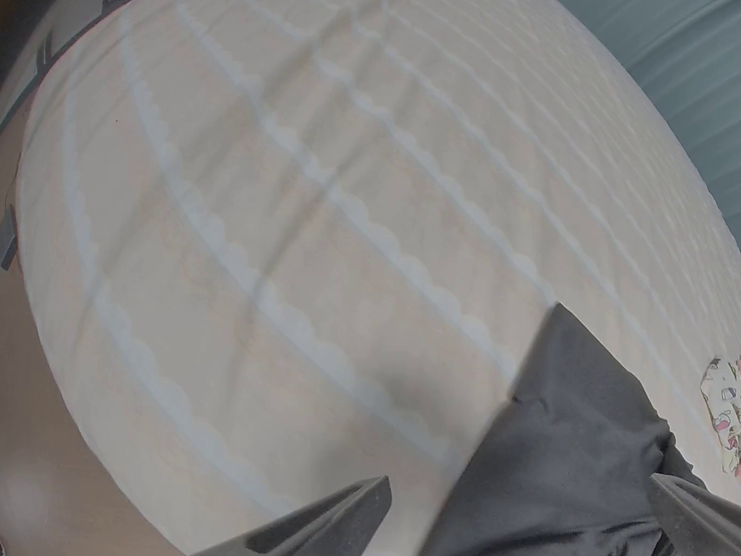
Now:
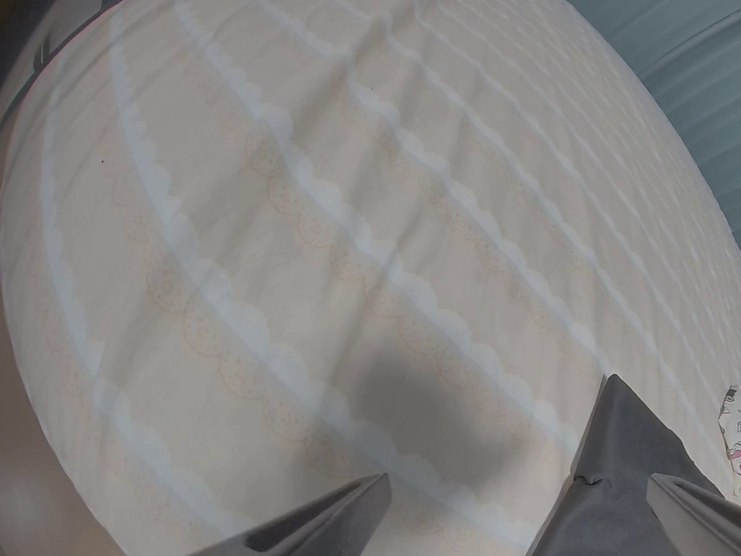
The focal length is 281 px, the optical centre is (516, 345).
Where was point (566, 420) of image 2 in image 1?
[501, 340]
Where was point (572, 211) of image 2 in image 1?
[521, 159]
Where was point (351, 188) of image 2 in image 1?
[306, 132]
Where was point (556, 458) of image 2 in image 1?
[488, 377]
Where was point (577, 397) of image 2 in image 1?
[515, 320]
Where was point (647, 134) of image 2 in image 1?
[622, 110]
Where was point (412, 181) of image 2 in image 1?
[359, 126]
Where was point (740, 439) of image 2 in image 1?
[726, 409]
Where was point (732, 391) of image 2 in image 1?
[716, 360]
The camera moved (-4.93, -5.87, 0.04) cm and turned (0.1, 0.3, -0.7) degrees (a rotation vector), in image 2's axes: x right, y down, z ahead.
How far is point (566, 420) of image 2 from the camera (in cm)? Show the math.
Match in image 1: (501, 340)
Lens distortion: small
Corrected for the turn = (501, 340) rotated by (-0.1, -0.3, 0.7) degrees = (500, 340)
Disparity in y = 340 − 420 = -80 px
Pixels from centre = 340 − 345 = -5 px
Depth = (focal length × move down − pixels from centre × move ahead) ÷ disparity = (281 × (-5.87) − (-5) × 0.04) ÷ (-80) = (-1649.47 − (-0.2)) ÷ (-80) = -1649.27 ÷ (-80) = 20.6 cm
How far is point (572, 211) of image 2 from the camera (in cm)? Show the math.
Match in image 1: (521, 159)
Lens distortion: too large to triangulate
Estimated depth ≈ 25.7 cm
